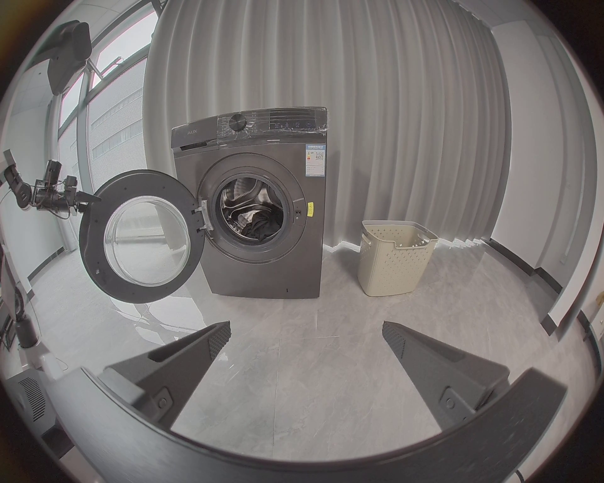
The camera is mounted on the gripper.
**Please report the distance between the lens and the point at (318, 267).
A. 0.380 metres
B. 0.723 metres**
B. 0.723 metres

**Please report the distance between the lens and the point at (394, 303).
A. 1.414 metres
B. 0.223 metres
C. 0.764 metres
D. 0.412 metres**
C. 0.764 metres

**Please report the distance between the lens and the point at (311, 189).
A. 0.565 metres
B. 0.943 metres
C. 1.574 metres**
A. 0.565 metres

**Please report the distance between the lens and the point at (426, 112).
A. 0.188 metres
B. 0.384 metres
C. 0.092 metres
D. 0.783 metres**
D. 0.783 metres

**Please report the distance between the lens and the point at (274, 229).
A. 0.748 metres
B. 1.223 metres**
A. 0.748 metres

